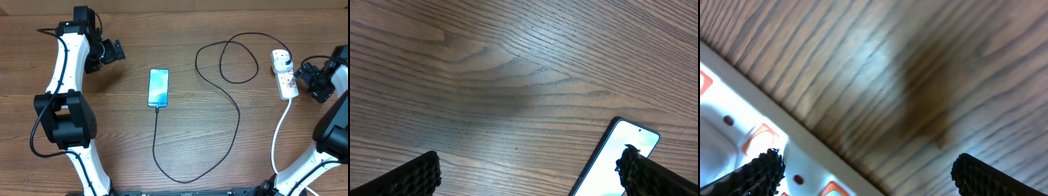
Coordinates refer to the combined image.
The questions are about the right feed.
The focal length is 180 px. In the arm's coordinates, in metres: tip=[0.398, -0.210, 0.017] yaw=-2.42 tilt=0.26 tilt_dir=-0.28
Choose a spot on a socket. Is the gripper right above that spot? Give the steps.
Socket: at (728, 120)
Spot straight below the gripper: (877, 141)
Error right in the image ≈ -0.088 m
Error up in the image ≈ 0.018 m
Image right, in the arm's axes = (cos(yaw), sin(yaw)) = (cos(-2.42), sin(-2.42)) = (-0.751, -0.661)
Image up, in the arm's axes = (-sin(yaw), cos(yaw)) = (0.661, -0.751)
Move = error right × image right + error up × image up = -0.088 × (-0.751, -0.661) + 0.018 × (0.661, -0.751) = (0.078, 0.045) m
Goal = tip + move = (0.398, -0.210) + (0.078, 0.045) = (0.476, -0.165) m
Distance to move = √(0.078² + 0.045²) = 0.090 m
Lined up (within 0.02 m)? 0.090 ≥ 0.02, so no
